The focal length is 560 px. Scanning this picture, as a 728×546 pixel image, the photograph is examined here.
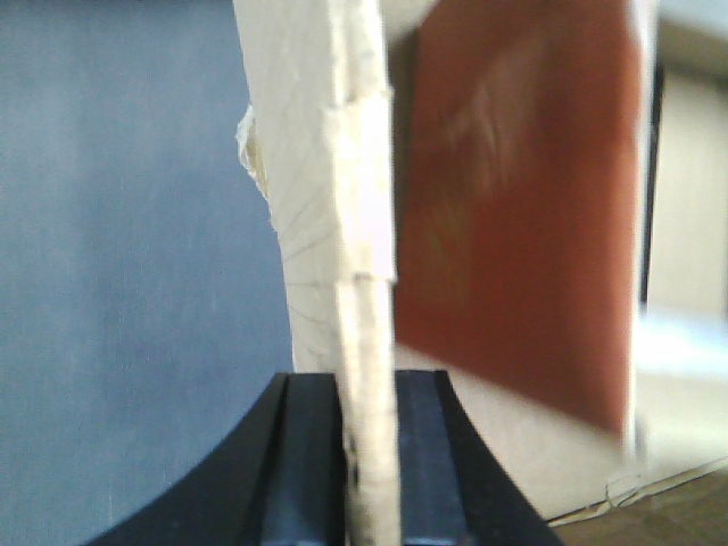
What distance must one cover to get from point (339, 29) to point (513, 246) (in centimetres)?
11.2

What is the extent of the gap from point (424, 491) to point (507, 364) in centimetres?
10.7

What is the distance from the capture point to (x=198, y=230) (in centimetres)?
52.1

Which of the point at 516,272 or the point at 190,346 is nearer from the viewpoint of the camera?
the point at 516,272

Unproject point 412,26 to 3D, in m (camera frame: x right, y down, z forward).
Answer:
(0.028, -0.102, 0.258)

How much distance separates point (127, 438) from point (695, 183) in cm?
45.9

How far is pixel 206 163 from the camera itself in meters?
0.533

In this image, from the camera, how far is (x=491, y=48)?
19.5 cm

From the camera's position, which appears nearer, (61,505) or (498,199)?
(498,199)

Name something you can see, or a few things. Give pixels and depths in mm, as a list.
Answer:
- box [324, 171]: 92 mm

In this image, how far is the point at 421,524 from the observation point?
6.6 cm

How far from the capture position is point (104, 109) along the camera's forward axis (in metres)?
0.523

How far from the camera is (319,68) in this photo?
0.308 feet

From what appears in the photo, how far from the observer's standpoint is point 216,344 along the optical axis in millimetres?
509

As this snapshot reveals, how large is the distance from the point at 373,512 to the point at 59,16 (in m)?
0.577

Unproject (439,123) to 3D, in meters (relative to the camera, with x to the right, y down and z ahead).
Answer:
(0.037, -0.052, 0.234)

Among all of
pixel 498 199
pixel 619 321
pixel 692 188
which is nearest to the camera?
pixel 619 321

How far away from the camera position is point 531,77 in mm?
177
